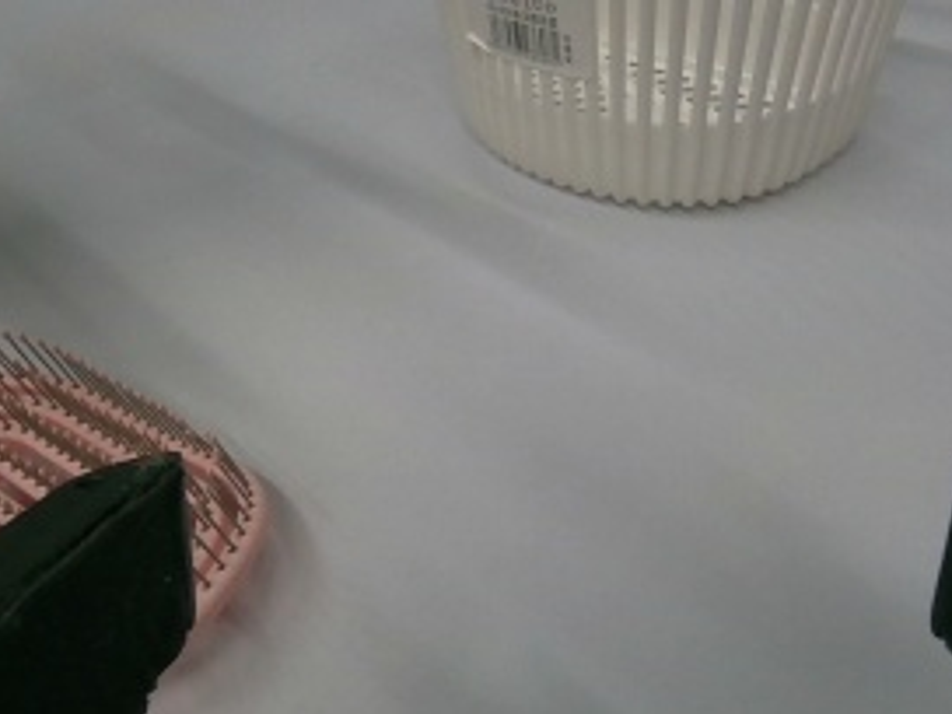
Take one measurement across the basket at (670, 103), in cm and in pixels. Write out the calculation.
Actual span ≈ 13.1 cm
Edges: (460, 103), (866, 103)
Span in pixels = 866 − 460 = 406 px
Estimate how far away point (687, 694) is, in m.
0.149
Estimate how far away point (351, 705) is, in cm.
15.6
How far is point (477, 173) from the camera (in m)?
0.271
